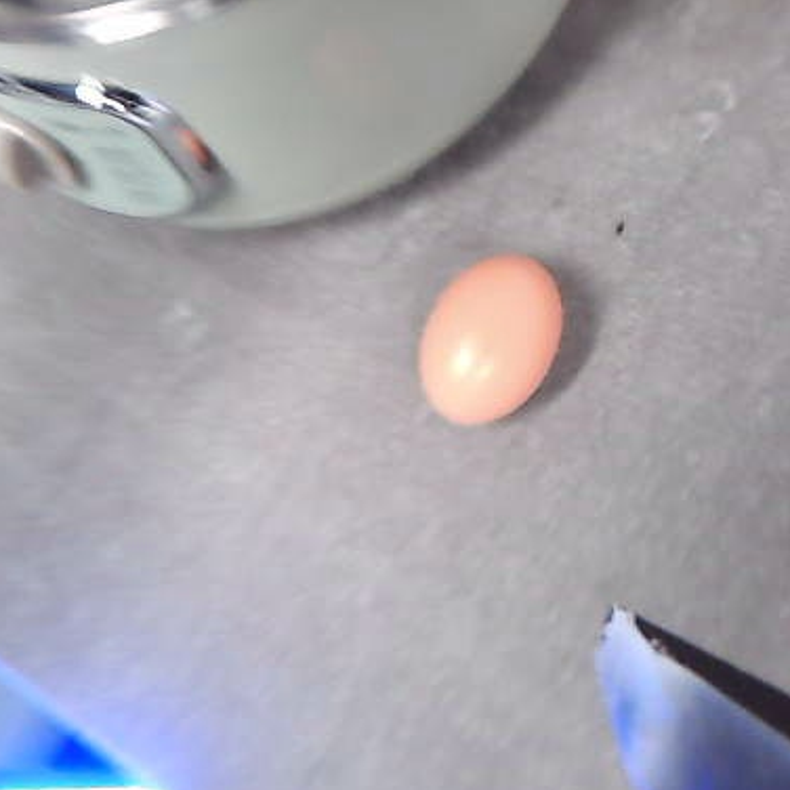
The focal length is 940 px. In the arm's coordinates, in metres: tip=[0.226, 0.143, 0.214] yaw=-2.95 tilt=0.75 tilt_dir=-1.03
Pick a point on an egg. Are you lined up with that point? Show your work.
Egg: pixel (494, 324)
Where the gripper would land, going straight down: (449, 710)
Gap right in the picture ≈ 0.026 m
Gap up in the picture ≈ 0.116 m
Picture right, in the arm's axes = (cos(yaw), sin(yaw)) = (cos(-2.95), sin(-2.95)) = (-0.982, -0.190)
Picture up, in the arm's axes = (-sin(yaw), cos(yaw)) = (0.190, -0.982)
Move = gap right * picture right + gap up * picture up = 0.026 * (-0.982, -0.190) + 0.116 * (0.190, -0.982) = (-0.003, -0.119) m
Goal = tip + move = (0.226, 0.143) + (-0.003, -0.119) = (0.223, 0.024) m
Length of the move = sqrt((-0.003)^2 + (-0.119)^2) = 0.119 m
Lined up (within 0.02 m)? 0.119 >= 0.02, so no
